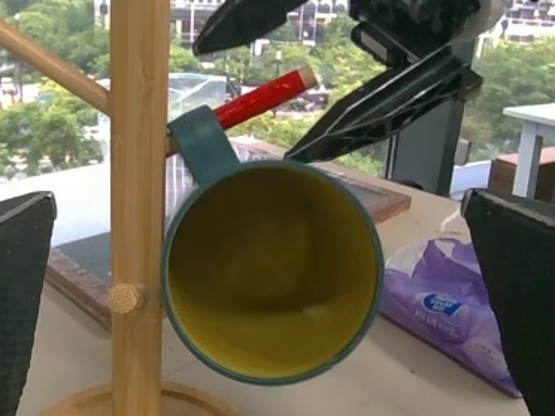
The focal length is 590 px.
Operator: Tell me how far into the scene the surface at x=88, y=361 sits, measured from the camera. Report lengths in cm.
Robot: 36.6 cm.
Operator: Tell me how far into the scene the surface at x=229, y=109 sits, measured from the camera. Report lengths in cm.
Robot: 23.2 cm.
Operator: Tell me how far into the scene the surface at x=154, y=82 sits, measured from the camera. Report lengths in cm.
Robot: 20.1 cm.
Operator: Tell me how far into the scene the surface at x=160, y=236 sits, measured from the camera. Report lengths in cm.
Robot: 22.3 cm.
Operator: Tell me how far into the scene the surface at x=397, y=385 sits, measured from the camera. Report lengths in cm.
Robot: 38.0 cm.
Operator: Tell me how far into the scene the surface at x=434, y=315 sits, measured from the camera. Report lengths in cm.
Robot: 42.5 cm.
